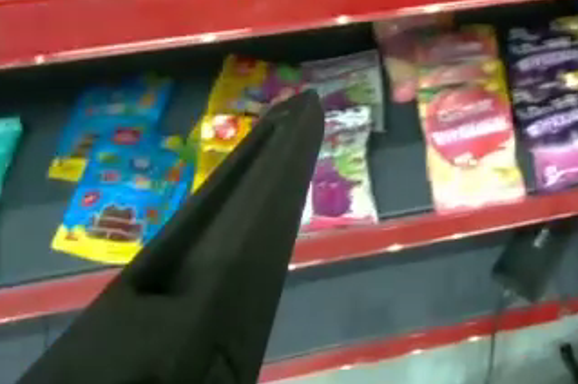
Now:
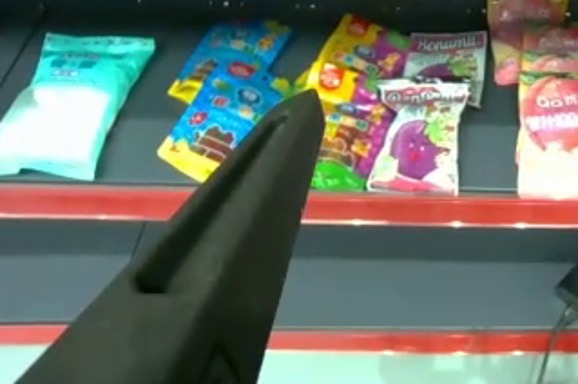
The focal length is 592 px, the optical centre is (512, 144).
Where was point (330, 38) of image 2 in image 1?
[216, 84]
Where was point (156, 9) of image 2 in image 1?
[12, 84]
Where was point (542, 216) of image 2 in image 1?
[464, 226]
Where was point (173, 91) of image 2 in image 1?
[53, 172]
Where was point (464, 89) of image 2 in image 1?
[365, 117]
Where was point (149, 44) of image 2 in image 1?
[13, 123]
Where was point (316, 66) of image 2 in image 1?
[207, 117]
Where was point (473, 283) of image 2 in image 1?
[412, 285]
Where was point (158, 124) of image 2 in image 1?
[45, 212]
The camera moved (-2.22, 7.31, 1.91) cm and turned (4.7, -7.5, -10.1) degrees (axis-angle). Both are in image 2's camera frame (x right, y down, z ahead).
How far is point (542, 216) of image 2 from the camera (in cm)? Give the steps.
Same point in image 1: (464, 226)
Lens distortion: small
Without the rotation = (464, 226) rotated by (-4.7, 7.5, 10.1) degrees = (523, 273)
Parallax in y = 273 - 216 = 57 px
Pixels from centre = 273 - 144 = 129 px
Depth = (focal length * move down - pixels from centre * move ahead) / parallax = (592 * 7.31 - 129 * 1.91) / 57 = (4327.52 - 246.39) / 57 = 4081.13 / 57 = 71.6 cm
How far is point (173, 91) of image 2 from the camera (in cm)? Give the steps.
Same point in image 1: (53, 172)
Lens distortion: small
Without the rotation = (53, 172) rotated by (-4.7, 7.5, 10.1) degrees = (163, 148)
Parallax in y = 148 - 91 = 57 px
Pixels from centre = 148 - 144 = 4 px
Depth = (focal length * move down - pixels from centre * move ahead) / parallax = (592 * 7.31 - 4 * 1.91) / 57 = (4327.52 - 7.64) / 57 = 4319.88 / 57 = 75.8 cm
